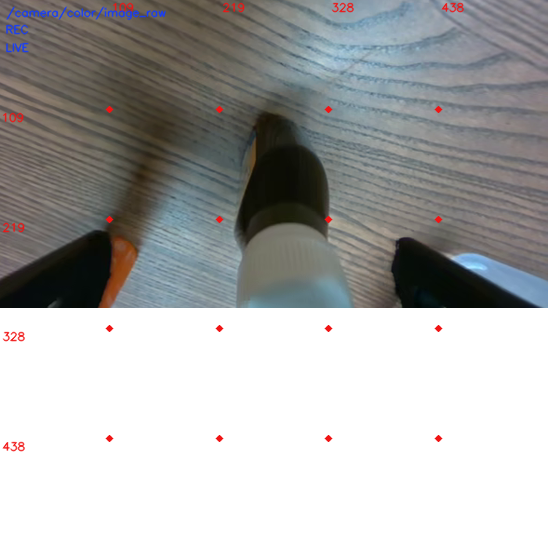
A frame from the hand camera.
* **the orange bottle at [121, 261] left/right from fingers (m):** left by 0.08
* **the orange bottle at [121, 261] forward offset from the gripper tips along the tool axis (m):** 0.06
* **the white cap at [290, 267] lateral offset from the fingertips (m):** right by 0.01
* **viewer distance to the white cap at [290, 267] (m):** 0.07
